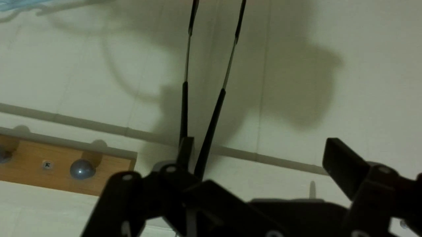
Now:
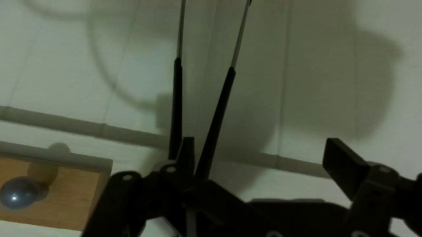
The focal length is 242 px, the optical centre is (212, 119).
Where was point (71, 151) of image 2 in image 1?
[108, 145]
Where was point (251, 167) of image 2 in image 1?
[236, 159]
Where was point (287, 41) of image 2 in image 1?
[264, 67]
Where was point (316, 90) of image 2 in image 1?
[286, 104]
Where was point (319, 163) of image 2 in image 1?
[288, 158]
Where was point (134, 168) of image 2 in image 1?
[152, 158]
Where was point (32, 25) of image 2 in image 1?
[74, 53]
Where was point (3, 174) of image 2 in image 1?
[64, 159]
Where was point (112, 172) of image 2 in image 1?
[137, 161]
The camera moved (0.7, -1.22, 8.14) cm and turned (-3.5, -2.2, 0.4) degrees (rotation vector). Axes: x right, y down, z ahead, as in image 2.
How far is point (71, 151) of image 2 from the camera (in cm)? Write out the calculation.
Match in image 1: (108, 145)
Lens distortion: small
Corrected for the turn = (108, 145) rotated by (3.5, 2.2, -0.4) degrees = (119, 131)
Disparity in x = 119 - 71 = 48 px
Pixels from centre = 119 - 212 = -93 px
Depth = (focal length * move right - pixels from centre * move ahead) / disparity = (242 * 0.7 - (-93) * 8.14) / 48 = (169.4 - (-757.02)) / 48 = 926.42 / 48 = 19.3 cm
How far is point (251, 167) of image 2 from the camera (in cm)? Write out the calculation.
Match in image 1: (236, 159)
Lens distortion: small
Corrected for the turn = (236, 159) rotated by (3.5, 2.2, -0.4) degrees = (245, 144)
Disparity in y = 144 - 167 = -23 px
Pixels from centre = 144 - 119 = 25 px
Depth = (focal length * move down - pixels from centre * move ahead) / disparity = (242 * (-1.22) - 25 * 8.14) / (-23) = (-295.24 - 203.5) / (-23) = -498.74 / (-23) = 21.7 cm
